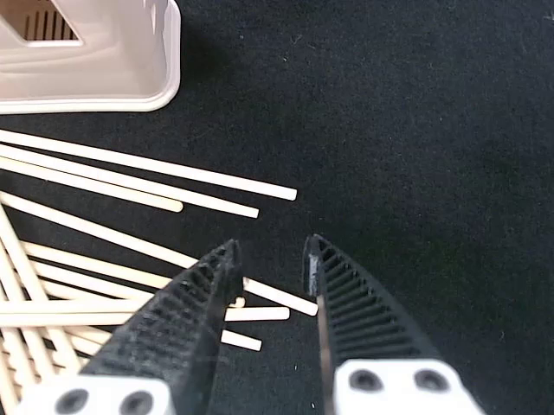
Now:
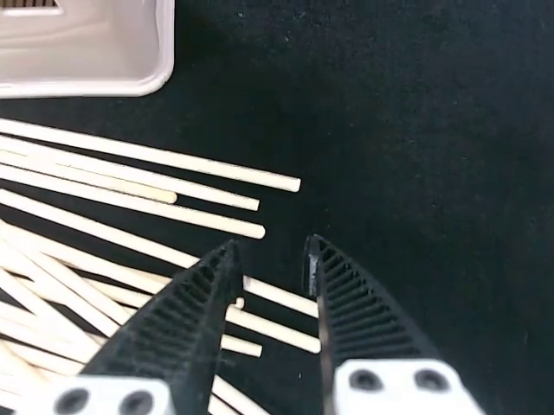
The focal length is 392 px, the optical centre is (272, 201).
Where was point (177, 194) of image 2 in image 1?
[183, 203]
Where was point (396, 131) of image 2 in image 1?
[385, 146]
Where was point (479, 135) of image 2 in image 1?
[463, 149]
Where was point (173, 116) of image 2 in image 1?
[179, 130]
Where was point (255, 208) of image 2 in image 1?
[255, 216]
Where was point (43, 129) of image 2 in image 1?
[58, 142]
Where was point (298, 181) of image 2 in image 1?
[294, 191]
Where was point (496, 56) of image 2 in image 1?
[479, 76]
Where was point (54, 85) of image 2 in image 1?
[70, 101]
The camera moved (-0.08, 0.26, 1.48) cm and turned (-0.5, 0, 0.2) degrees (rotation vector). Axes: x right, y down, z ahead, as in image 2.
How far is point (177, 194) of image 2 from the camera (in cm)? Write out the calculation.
Same point in image 1: (183, 203)
Lens distortion: small
Without the rotation = (183, 203) rotated by (0.5, 0, -0.2) degrees = (183, 200)
Disparity in x = 183 − 177 = 6 px, too small to triangulate
Depth by eye ≈ 18.1 cm
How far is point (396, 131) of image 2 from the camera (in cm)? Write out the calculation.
Same point in image 1: (385, 146)
Lens distortion: small
Without the rotation = (385, 146) rotated by (0.5, 0, -0.2) degrees = (385, 142)
Disparity in x = 385 − 396 = -11 px
Pixels from centre = 385 − 272 = 113 px
Depth = (focal length × move right − pixels from centre × move ahead) / disparity = (392 × (-0.08) − 113 × 1.48) / (-11) = (-31.36 − 167.24) / (-11) = -198.6 / (-11) = 18.1 cm
